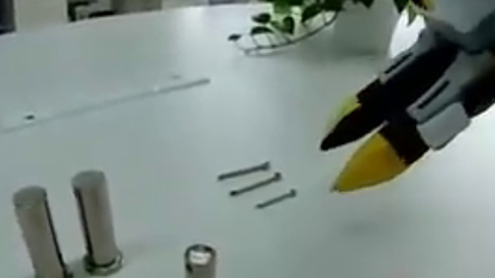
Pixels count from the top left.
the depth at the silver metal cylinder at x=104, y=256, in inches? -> 9.1 in.
